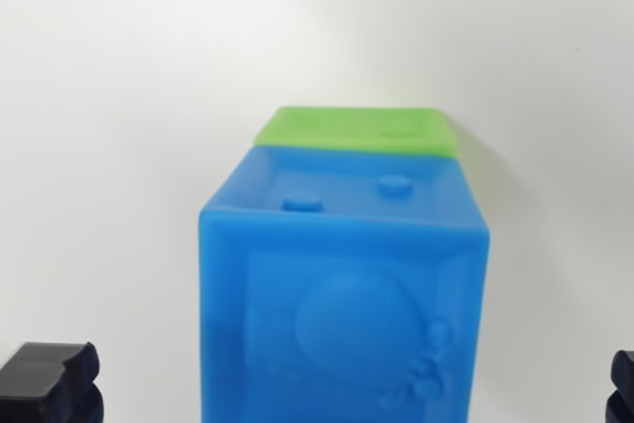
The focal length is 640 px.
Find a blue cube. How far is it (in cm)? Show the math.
Pixel: (342, 257)
Edge pixels: (200, 296), (479, 311)
Apparent size = √((479 - 200)² + (311 - 296)²) = 279 px
Physical size ≈ 5.4 cm
Depth = focal length · physical size / apparent size = 640 · 5.4 / 279 = 12.4 cm
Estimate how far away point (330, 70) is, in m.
0.217
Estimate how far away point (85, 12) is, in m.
0.212
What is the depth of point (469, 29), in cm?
21.4
